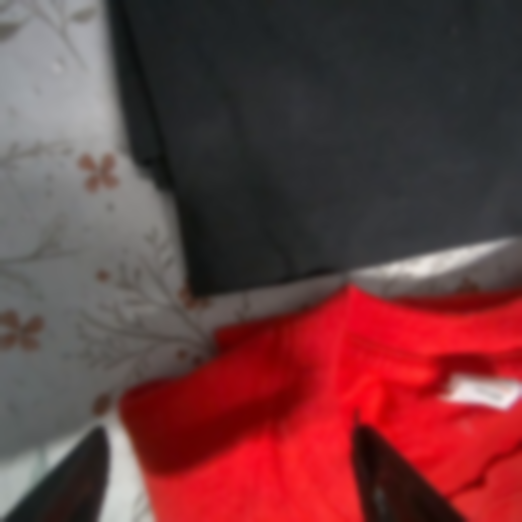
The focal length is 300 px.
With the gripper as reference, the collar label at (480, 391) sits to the right.
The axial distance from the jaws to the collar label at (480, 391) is 2.4 cm.
